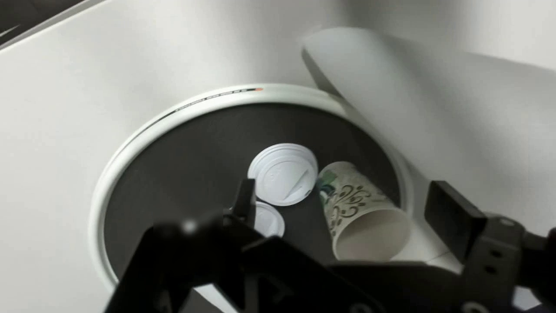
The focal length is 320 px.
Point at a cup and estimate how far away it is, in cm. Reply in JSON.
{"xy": [369, 226], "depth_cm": 34.4}
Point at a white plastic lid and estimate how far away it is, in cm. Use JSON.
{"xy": [282, 168], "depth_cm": 39.3}
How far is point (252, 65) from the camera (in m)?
0.350
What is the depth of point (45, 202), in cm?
38.0
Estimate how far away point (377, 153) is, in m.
0.426
